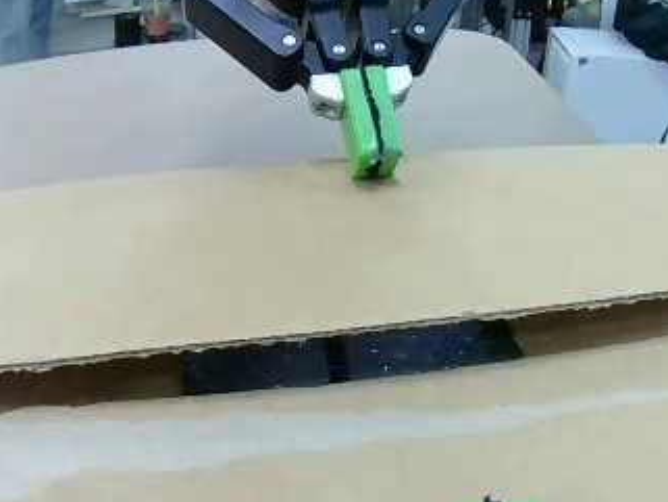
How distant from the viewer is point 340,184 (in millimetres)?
279

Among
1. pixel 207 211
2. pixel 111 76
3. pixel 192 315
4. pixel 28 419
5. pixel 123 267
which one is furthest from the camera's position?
pixel 111 76

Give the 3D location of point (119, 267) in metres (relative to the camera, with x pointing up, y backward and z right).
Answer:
(-0.004, -0.236, -0.069)

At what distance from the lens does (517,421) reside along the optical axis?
190 mm

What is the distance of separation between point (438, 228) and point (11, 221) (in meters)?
0.158

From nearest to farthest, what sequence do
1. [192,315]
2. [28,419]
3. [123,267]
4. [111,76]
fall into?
[28,419] → [192,315] → [123,267] → [111,76]

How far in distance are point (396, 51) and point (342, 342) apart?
0.124m

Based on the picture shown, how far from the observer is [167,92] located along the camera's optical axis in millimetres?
637

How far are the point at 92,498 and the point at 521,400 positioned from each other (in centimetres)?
11.4

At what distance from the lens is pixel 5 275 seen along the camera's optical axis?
0.236m

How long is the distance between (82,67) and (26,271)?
521 millimetres

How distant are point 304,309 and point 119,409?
5.9cm

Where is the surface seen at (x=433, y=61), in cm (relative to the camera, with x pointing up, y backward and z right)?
(17.7, -68.4, 9.0)

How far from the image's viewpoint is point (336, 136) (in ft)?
1.833

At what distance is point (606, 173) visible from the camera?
28.8cm

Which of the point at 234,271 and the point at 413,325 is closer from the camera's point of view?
the point at 413,325

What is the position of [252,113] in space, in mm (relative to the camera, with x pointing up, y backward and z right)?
(110, -595, -66)

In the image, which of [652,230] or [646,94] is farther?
[646,94]

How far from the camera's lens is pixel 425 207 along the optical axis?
0.864 feet

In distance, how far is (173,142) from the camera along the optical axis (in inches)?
21.85

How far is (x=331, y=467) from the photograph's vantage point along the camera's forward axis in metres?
0.179

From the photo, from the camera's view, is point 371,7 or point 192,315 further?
point 371,7

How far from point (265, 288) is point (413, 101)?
0.421 m
